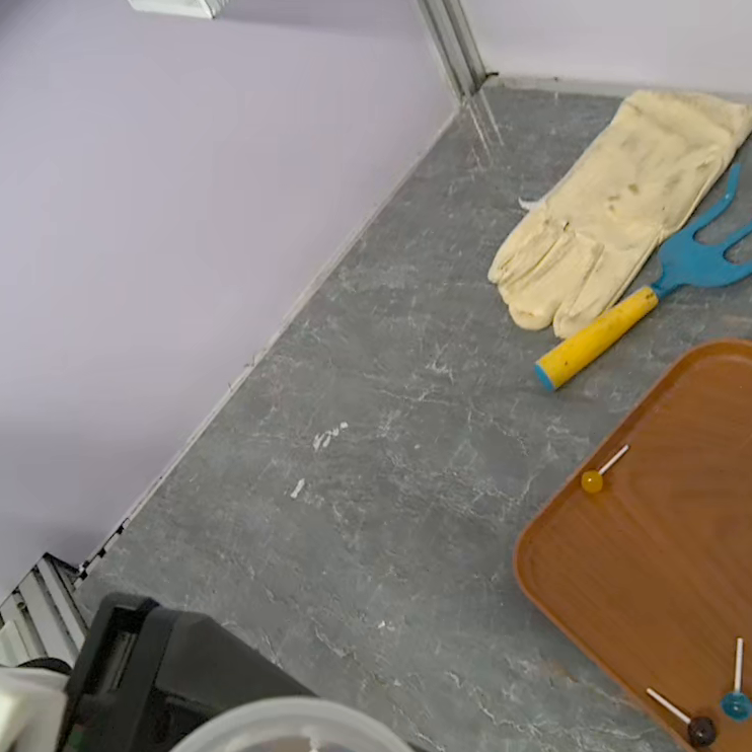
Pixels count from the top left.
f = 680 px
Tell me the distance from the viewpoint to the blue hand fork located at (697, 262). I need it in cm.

It's 52 centimeters away.

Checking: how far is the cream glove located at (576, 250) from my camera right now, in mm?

Depth: 577 millimeters.

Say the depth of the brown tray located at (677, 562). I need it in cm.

It's about 42 centimeters away.

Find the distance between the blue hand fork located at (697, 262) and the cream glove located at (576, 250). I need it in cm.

It comes to 10 centimeters.

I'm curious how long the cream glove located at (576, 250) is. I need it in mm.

I'd put the cream glove located at (576, 250) at 248 millimeters.

